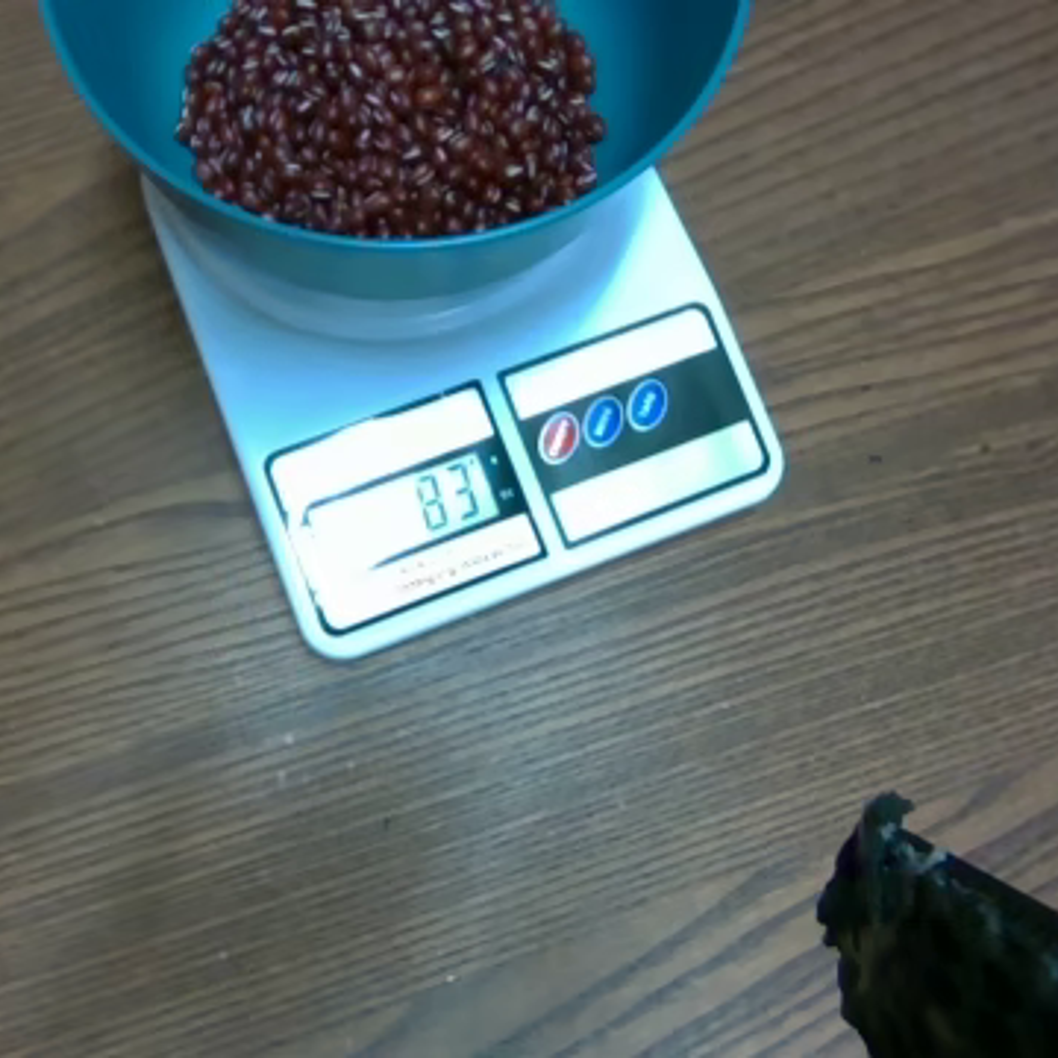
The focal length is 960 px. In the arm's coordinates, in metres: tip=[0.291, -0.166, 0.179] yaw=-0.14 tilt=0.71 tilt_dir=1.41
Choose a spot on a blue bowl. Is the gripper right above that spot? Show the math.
Blue bowl: pixel (700, 72)
Going straight down, the gripper lands at: (376, 811)
Gap right in the image ≈ 0.073 m
Gap up in the image ≈ 0.169 m
Image right, in the arm's axes = (cos(yaw), sin(yaw)) = (cos(-0.14), sin(-0.14)) = (0.990, -0.140)
Image up, in the arm's axes = (-sin(yaw), cos(yaw)) = (0.140, 0.990)
Move = gap right · image right + gap up · image up = 0.073 · (0.990, -0.140) + 0.169 · (0.140, 0.990) = (0.096, 0.157) m
Target = tip + move = (0.291, -0.166) + (0.096, 0.157) = (0.387, -0.009) m
Distance to move = √(0.096² + 0.157²) = 0.184 m
Lined up (within 0.02 m)? 0.184 ≥ 0.02, so no
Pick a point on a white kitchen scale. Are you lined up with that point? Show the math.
White kitchen scale: pixel (645, 442)
Going straight down, the gripper lands at: (376, 811)
Gap right in the image ≈ 0.079 m
Gap up in the image ≈ 0.106 m
Image right, in the arm's axes = (cos(yaw), sin(yaw)) = (cos(-0.14), sin(-0.14)) = (0.990, -0.140)
Image up, in the arm's axes = (-sin(yaw), cos(yaw)) = (0.140, 0.990)
Move = gap right · image right + gap up · image up = 0.079 · (0.990, -0.140) + 0.106 · (0.140, 0.990) = (0.093, 0.094) m
Target = tip + move = (0.291, -0.166) + (0.093, 0.094) = (0.384, -0.072) m
Distance to move = √(0.093² + 0.094²) = 0.132 m
Lined up (within 0.02 m)? 0.132 ≥ 0.02, so no
